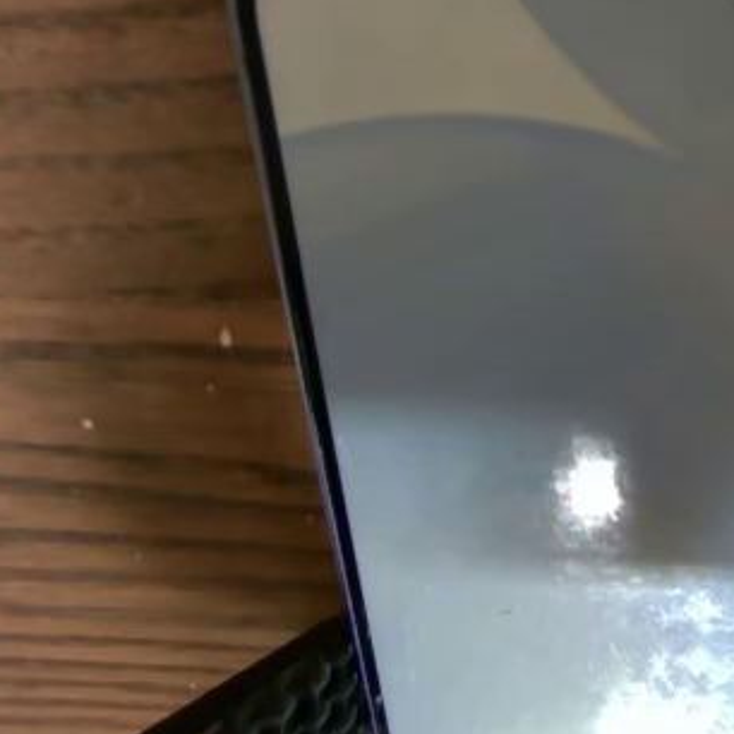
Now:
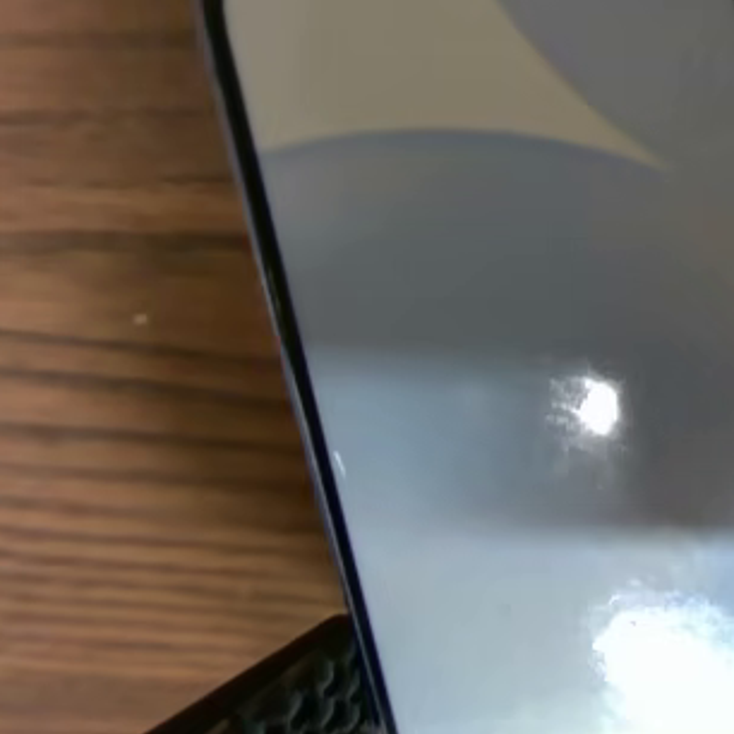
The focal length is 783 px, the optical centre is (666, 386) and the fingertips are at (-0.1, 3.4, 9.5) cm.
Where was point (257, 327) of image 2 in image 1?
[207, 429]
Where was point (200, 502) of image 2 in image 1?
[147, 600]
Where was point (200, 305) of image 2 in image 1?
[149, 410]
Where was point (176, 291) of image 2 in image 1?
[124, 397]
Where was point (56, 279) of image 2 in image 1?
[1, 387]
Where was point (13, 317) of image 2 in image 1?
out of view
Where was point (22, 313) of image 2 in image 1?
out of view
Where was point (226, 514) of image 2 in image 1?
[174, 611]
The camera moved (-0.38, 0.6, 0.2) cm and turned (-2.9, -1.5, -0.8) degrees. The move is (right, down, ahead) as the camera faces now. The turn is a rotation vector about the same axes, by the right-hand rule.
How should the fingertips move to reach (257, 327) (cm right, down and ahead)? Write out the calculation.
Match in image 1: (207, 429)
Lens distortion: small
Without the rotation = (207, 429) rotated by (2.9, 1.5, 0.8) degrees = (234, 383)
Parallax in y = 383 - 327 = 56 px
Pixels from centre = 383 - 386 = -3 px
Depth = (focal length * move down - pixels from centre * move ahead) / parallax = (783 * 0.6 - (-3) * 0.2) / 56 = (469.8 - (-0.6)) / 56 = 470.4 / 56 = 8.4 cm
Right of the camera = (x - centre x) * depth / focal length = (257 - 666) * 8.4 / 783 = -4.4 cm
Down from the camera = (y - centre y) * depth / focal length = (327 - 386) * 8.4 / 783 = -0.6 cm
Offset = (right, down, depth) - fingertips = (-4.4, -0.6, 8.4) - (-0.1, 3.4, 9.5) = (-4.3, -4.0, -1.1) cm
Between the fingers? no
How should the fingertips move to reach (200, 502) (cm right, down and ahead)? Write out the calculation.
Match in image 1: (147, 600)
Lens distortion: small
Without the rotation = (147, 600) rotated by (2.9, 1.5, 0.8) degrees = (179, 548)
Parallax in y = 548 - 502 = 46 px
Pixels from centre = 548 - 386 = 162 px
Depth = (focal length * move down - pixels from centre * move ahead) / parallax = (783 * 0.6 - 162 * 0.2) / 46 = (469.8 - 32.4) / 46 = 437.4 / 46 = 9.5 cm
Right of the camera = (x - centre x) * depth / focal length = (200 - 666) * 9.5 / 783 = -5.7 cm
Down from the camera = (y - centre y) * depth / focal length = (502 - 386) * 9.5 / 783 = 1.4 cm
Offset = (right, down, depth) - fingertips = (-5.7, 1.4, 9.5) - (-0.1, 3.4, 9.5) = (-5.6, -2.0, 0.0) cm
Between the fingers? no
